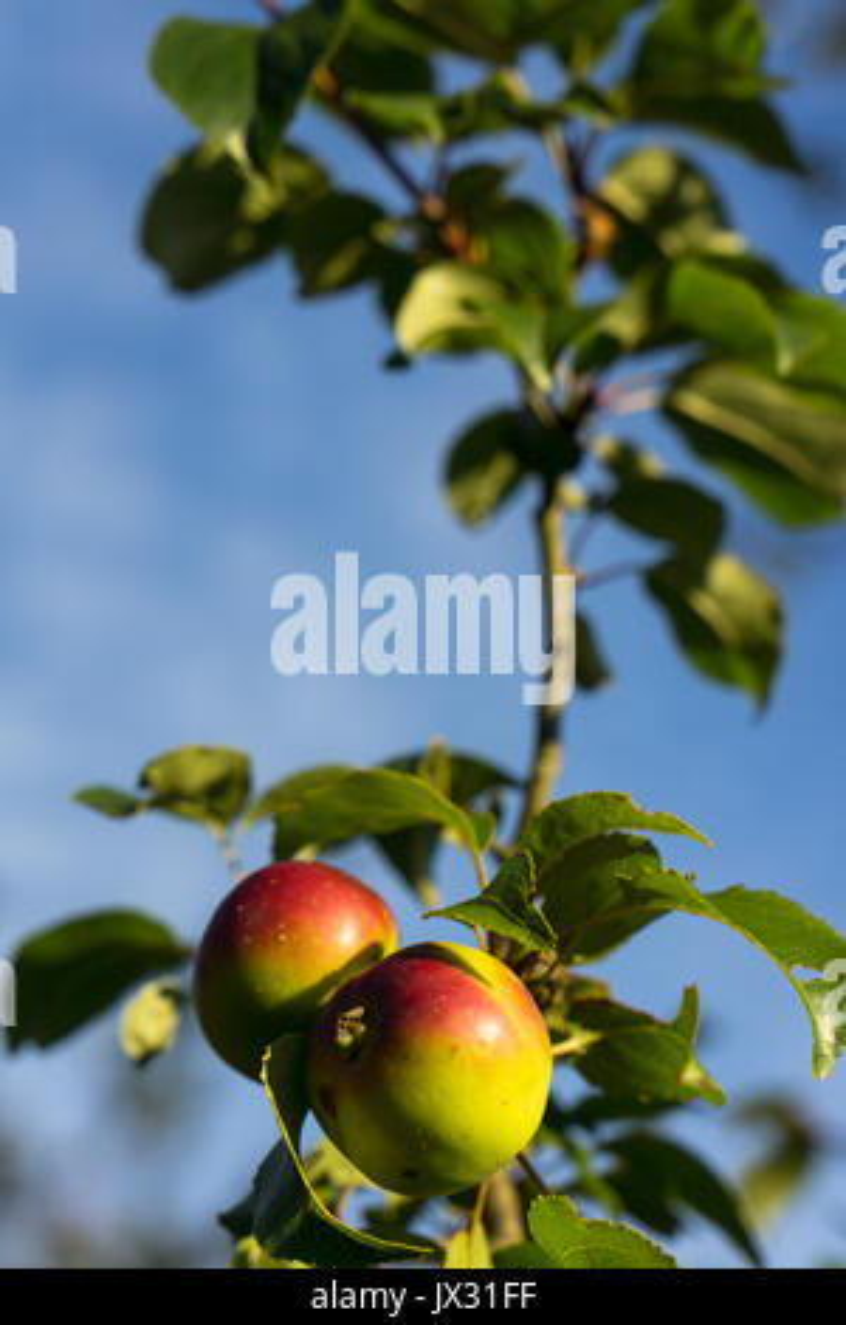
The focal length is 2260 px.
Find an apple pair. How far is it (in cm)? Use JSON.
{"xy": [376, 1027], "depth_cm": 51.0}
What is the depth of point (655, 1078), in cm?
56.8
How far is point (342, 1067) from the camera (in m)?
0.514
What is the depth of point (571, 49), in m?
0.756
